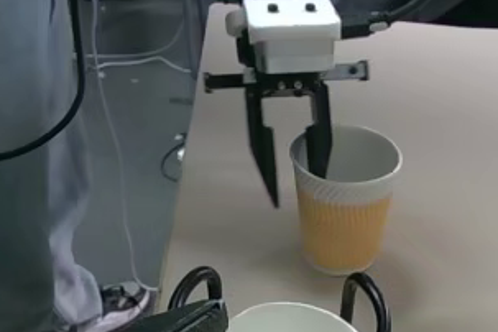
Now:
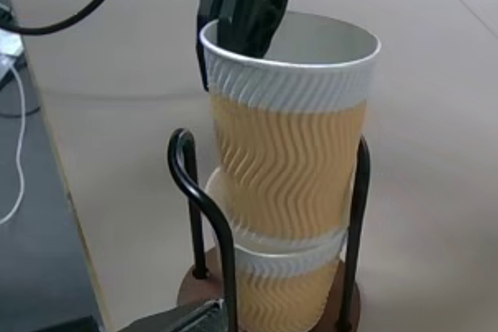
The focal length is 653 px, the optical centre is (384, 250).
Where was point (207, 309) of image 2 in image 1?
on the gripper
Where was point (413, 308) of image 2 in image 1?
out of view
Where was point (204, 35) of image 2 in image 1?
moved
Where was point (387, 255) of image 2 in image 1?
out of view
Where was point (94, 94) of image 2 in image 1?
[211, 205]
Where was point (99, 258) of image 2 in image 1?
out of view
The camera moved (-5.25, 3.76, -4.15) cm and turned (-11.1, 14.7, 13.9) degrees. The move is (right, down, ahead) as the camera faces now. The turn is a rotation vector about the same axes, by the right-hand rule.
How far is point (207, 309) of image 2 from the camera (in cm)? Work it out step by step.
In image 1: it moves with the camera, so can't triangulate
Depth by eye ≈ 9.6 cm
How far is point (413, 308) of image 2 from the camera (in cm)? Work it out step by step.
In image 1: out of view, so can't triangulate
Depth by eye ≈ 39.0 cm
